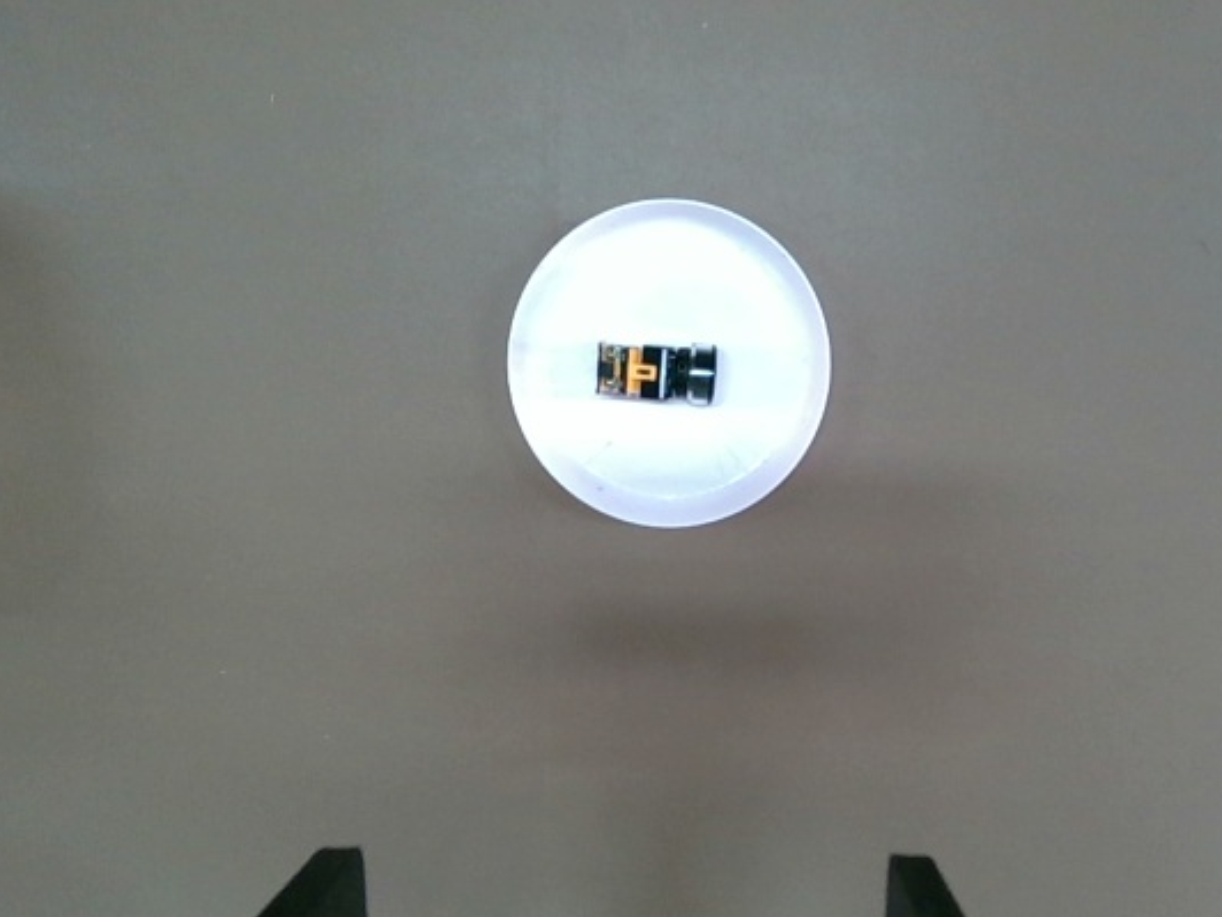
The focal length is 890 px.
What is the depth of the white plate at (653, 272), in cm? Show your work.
Physical span ≈ 18.4 cm
Opposite edges: (669, 201), (669, 525)
Span in the image = 525 - 201 = 324 px
Depth = focal length × physical span / span in the image = 890 × 18.4 / 324 = 50.5 cm
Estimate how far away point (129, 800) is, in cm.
59.7
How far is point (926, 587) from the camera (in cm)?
56.2
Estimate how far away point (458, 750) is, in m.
0.589
